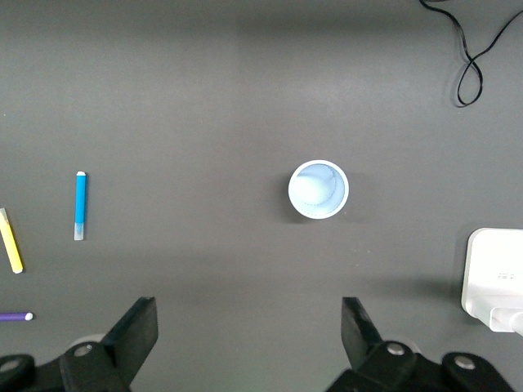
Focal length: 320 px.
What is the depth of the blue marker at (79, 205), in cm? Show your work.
Real size ~ 13.4 cm
Endpoints: (79, 239), (81, 172)
Size in pixels = sqrt((81 - 79)**2 + (239 - 172)**2) = 67 px
Distance = focal length * real size / size in pixels = 320 * 13.4 / 67 = 64.0 cm
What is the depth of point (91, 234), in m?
0.61
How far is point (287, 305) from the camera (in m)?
0.61
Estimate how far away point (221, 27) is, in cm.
54.7
